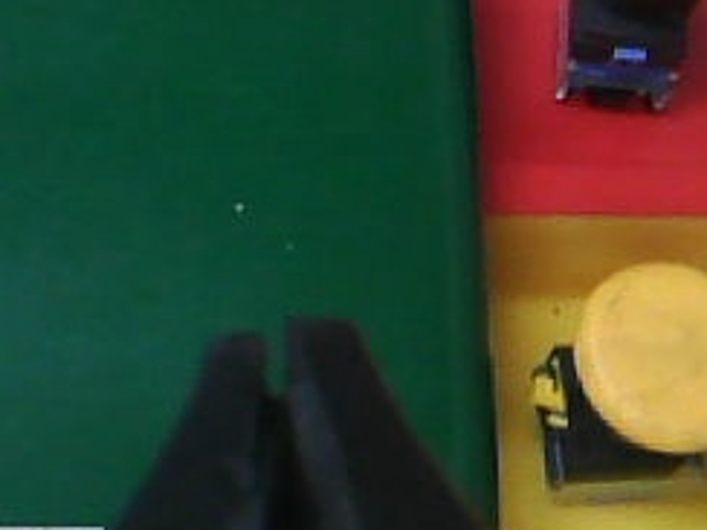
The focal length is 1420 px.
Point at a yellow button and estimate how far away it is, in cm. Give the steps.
Pixel: (667, 346)
Endpoints: (669, 265), (669, 453)
Size in the image = 453 - 265 = 188 px
Real size ≈ 3.7 cm
Distance = focal length * real size / size in the image = 1420 * 3.7 / 188 = 27.9 cm
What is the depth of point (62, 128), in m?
0.319
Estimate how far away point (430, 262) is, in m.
0.304
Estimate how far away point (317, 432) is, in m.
0.095
